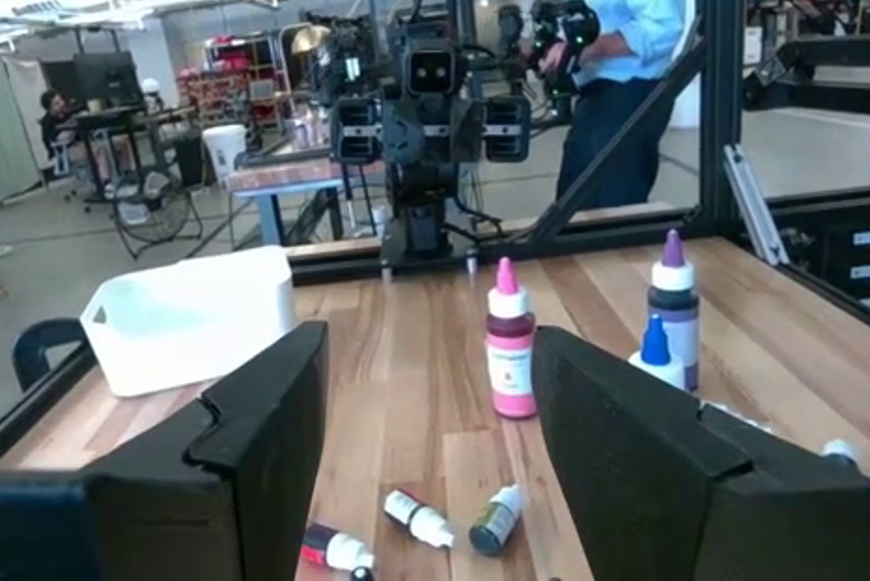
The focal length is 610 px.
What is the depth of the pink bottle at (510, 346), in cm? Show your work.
Physical span ≈ 11.9 cm
Opposite edges: (510, 260), (510, 417)
Apparent span = 417 - 260 = 157 px
Depth = focal length * physical span / apparent span = 610 * 11.9 / 157 = 46.2 cm
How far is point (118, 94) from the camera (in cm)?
455.8
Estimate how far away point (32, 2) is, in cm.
460.2
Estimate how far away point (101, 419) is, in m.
0.533
